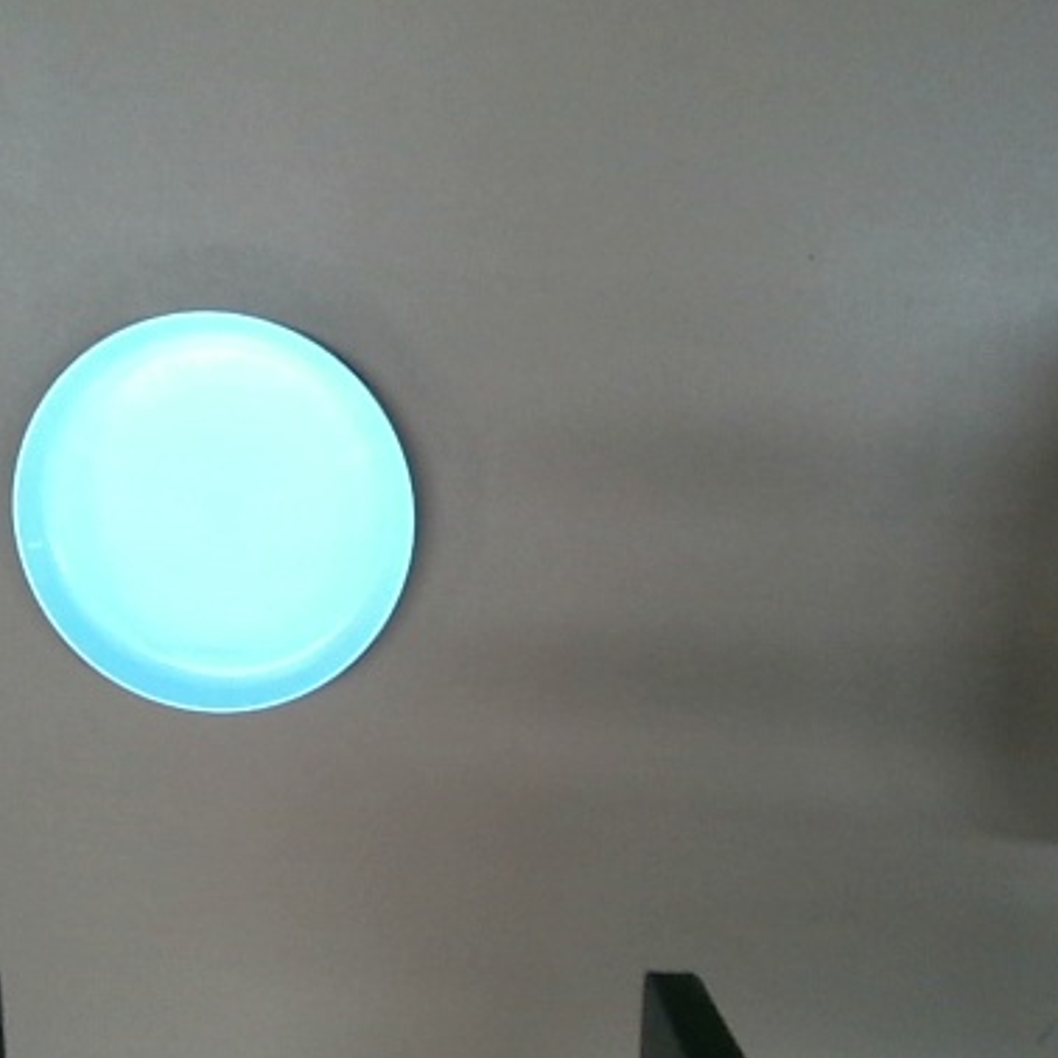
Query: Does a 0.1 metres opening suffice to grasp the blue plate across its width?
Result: no
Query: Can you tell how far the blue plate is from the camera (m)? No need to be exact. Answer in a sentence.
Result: The distance between the lens and the blue plate is 0.51 metres.
